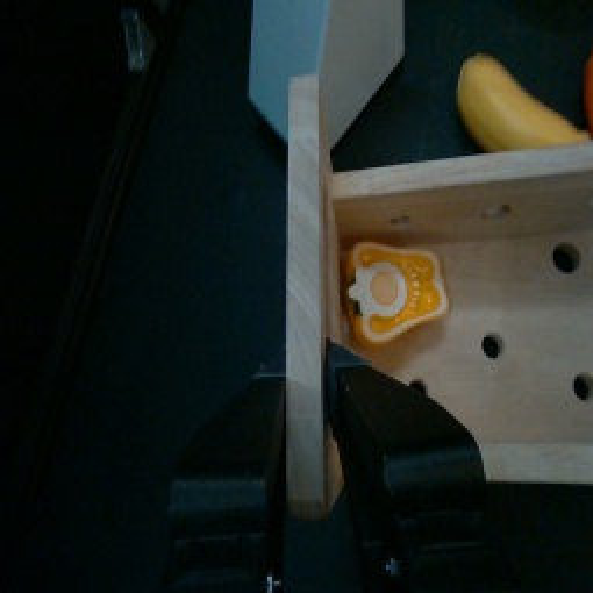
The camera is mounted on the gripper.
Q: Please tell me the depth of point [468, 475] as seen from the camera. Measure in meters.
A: about 0.071 meters
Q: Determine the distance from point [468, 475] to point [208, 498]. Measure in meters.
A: about 0.051 meters
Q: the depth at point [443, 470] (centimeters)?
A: about 7.1 centimeters
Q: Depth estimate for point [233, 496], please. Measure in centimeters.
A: about 6.9 centimeters
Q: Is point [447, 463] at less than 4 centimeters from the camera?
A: no
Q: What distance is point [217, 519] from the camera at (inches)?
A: about 2.7 inches
